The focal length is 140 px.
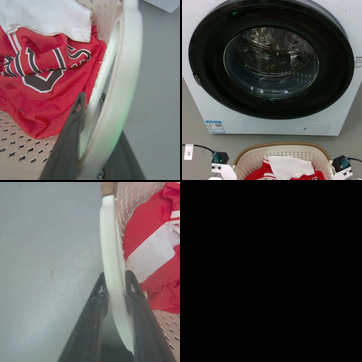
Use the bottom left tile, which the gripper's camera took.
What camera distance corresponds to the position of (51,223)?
0.423 metres

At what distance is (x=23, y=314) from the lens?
1.515 ft

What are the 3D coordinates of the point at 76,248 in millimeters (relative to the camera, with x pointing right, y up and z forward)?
(-37, 68, 422)

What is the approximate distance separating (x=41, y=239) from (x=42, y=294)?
0.159 meters

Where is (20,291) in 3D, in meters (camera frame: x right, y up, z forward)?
(-0.196, -0.054, 0.456)

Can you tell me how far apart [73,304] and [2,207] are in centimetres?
34.3

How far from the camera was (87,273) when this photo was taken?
1.397ft

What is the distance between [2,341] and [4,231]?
0.328m

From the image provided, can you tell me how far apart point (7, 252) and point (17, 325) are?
0.217 m

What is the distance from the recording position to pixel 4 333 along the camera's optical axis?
1.559 feet

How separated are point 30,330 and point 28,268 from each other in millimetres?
184

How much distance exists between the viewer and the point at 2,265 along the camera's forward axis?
45.6 cm

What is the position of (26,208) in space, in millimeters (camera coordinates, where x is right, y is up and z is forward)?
(-176, 179, 428)

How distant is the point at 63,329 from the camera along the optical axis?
449mm

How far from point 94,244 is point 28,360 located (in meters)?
0.404

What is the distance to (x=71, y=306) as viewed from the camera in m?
0.440

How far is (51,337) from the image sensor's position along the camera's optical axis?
0.456 m

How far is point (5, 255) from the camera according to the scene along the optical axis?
0.451m
